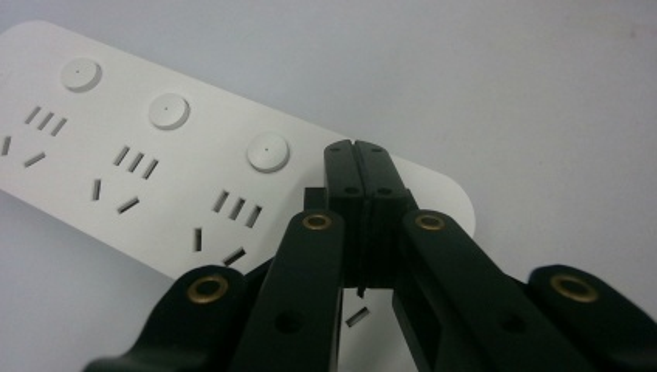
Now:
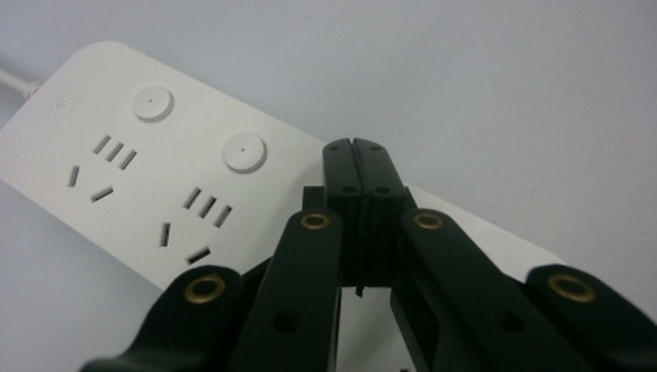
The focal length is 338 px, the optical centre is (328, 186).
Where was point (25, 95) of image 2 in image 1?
out of view
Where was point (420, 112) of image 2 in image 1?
[343, 72]
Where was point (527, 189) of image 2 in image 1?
[440, 133]
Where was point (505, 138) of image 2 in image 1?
[421, 90]
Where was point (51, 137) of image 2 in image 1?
out of view
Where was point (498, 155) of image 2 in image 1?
[414, 105]
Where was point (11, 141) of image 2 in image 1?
out of view
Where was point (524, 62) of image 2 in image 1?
[437, 22]
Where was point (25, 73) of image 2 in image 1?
out of view
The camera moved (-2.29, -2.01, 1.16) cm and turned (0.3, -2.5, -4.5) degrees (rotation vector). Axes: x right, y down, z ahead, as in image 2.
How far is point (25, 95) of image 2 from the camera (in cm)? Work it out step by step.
Match in image 1: out of view, so can't triangulate
Estimated depth ≈ 14.3 cm
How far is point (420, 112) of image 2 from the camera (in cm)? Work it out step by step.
Match in image 1: (343, 72)
Lens distortion: small
With the camera's turn undone = (343, 72) rotated by (-0.3, 2.5, 4.5) degrees = (367, 76)
Parallax in x = 367 - 420 = -53 px
Pixels from centre = 367 - 328 = 39 px
Depth = (focal length · move right - pixels from centre · move ahead) / parallax = (338 · (-2.29) - 39 · 1.16) / (-53) = (-774.02 - 45.24) / (-53) = -819.26 / (-53) = 15.5 cm
